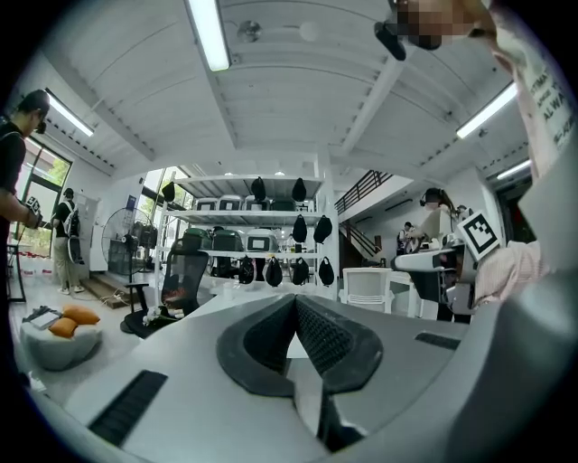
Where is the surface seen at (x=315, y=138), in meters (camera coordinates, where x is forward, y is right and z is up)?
(1.981, 0.395, 1.528)

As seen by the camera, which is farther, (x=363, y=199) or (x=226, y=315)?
(x=363, y=199)

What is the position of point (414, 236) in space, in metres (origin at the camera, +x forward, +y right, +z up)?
(3.160, 3.526, -0.144)

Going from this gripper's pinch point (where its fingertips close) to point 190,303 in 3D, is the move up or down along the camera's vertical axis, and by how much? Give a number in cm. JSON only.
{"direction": "down", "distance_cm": 54.4}

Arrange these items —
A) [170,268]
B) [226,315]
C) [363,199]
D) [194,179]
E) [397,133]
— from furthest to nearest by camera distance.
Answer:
[363,199], [397,133], [194,179], [170,268], [226,315]

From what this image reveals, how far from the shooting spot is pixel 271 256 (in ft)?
4.08

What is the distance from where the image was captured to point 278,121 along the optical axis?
165.2 cm

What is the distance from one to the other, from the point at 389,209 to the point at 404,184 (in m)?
1.47

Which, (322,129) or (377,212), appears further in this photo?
(377,212)

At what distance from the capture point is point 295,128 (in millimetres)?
1794

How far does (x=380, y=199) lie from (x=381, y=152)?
2.15 meters

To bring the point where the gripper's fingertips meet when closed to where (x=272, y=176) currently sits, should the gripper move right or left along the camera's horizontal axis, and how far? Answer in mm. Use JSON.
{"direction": "left", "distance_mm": 215}

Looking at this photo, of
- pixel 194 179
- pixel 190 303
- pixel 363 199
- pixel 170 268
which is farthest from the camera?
pixel 363 199

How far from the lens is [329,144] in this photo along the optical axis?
6.848ft

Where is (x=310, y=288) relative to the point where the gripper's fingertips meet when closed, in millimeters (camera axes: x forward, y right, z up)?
(1416, 210, -611)

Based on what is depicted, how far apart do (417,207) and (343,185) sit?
9.962 feet

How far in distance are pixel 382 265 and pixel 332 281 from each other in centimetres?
144.0

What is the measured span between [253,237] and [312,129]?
1826 millimetres

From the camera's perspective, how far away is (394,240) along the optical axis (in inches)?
157.29

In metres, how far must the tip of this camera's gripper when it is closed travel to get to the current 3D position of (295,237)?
1.16

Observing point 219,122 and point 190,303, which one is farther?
point 219,122

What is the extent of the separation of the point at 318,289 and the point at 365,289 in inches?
20.33

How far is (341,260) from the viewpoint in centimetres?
425.6

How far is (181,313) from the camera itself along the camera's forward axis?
2.677 feet

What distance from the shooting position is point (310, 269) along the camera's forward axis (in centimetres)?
209.9

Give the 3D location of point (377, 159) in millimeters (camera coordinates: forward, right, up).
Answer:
(2196, 1638, 1381)

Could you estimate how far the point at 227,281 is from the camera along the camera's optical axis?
154.6 cm
